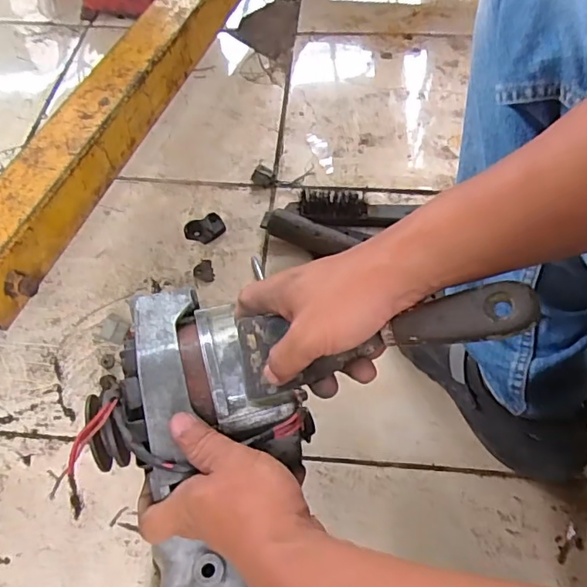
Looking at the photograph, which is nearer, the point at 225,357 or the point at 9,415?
the point at 225,357

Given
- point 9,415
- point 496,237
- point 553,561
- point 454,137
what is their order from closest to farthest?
point 496,237
point 553,561
point 9,415
point 454,137

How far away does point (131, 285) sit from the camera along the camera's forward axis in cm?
68.2

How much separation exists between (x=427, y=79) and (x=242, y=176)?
39.5 centimetres

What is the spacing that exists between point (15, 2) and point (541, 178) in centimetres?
115.1

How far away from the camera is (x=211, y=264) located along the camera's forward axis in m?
0.706

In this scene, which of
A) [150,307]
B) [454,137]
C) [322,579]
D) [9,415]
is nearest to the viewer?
[322,579]

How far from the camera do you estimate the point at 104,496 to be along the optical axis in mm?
534

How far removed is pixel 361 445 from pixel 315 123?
543 millimetres

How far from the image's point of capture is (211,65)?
93.4 cm

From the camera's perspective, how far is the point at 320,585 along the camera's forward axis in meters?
0.233

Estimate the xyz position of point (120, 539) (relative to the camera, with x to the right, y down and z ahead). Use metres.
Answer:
(-0.173, 0.246, 0.515)

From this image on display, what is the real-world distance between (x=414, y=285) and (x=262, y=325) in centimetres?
11.8

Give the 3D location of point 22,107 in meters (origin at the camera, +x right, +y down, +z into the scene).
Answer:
(-0.449, -0.307, 0.859)

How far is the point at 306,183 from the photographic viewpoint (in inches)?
31.17

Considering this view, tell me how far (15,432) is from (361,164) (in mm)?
596

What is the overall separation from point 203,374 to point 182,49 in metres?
0.542

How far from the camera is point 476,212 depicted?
27.9 centimetres

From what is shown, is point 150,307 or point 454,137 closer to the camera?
point 150,307

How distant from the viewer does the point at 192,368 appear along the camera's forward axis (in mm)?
375

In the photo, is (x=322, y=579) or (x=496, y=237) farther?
(x=496, y=237)

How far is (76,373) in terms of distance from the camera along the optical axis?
24.13 inches

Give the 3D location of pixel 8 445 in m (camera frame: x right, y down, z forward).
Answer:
(-0.312, 0.166, 0.563)
